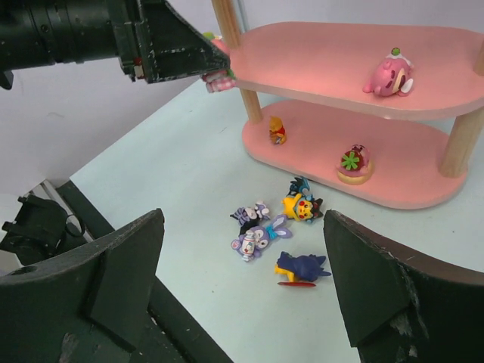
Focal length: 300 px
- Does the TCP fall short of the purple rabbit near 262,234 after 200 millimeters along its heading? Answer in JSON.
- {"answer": false}
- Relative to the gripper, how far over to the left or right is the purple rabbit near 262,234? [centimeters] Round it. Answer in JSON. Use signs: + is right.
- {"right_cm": 3}
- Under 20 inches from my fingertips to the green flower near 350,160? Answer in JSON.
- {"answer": true}
